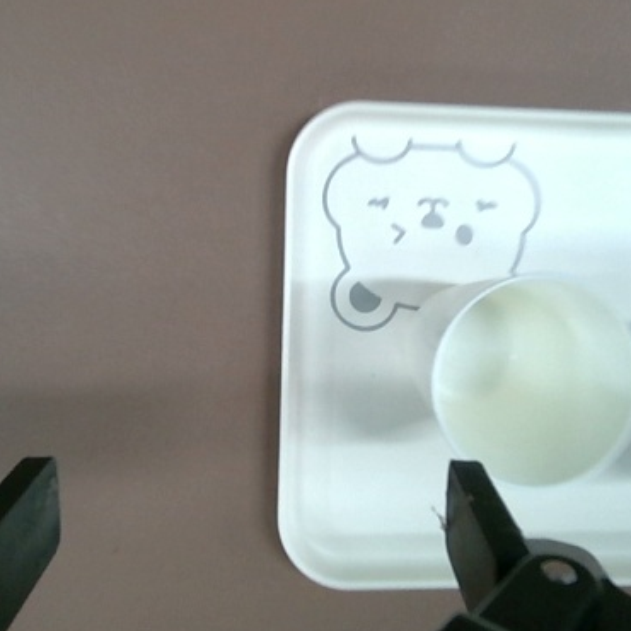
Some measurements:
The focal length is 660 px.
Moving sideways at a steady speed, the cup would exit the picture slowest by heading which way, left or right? left
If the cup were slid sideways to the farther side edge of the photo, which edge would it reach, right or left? left
